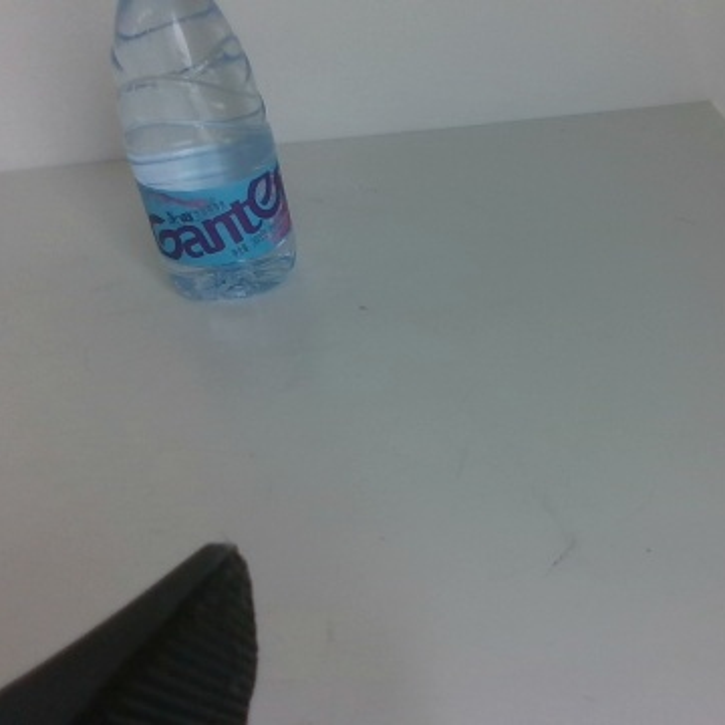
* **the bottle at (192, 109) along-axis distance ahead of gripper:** 31.8 cm
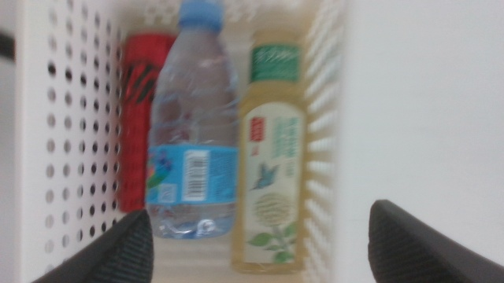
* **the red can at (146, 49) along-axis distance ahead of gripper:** 19.4 cm
